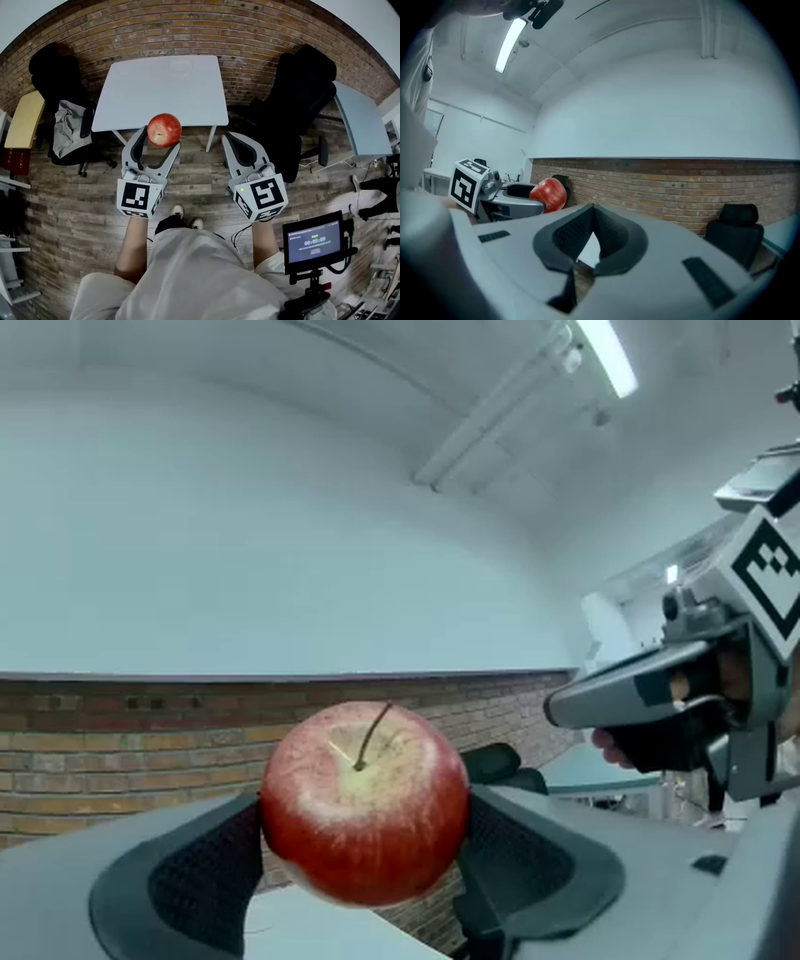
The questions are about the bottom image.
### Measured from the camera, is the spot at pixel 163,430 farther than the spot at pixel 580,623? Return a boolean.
false

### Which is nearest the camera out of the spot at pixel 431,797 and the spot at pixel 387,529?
the spot at pixel 431,797

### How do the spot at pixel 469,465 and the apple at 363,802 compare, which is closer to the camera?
the apple at 363,802

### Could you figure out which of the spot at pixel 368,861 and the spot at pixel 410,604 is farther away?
the spot at pixel 410,604

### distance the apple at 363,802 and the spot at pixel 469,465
2540mm

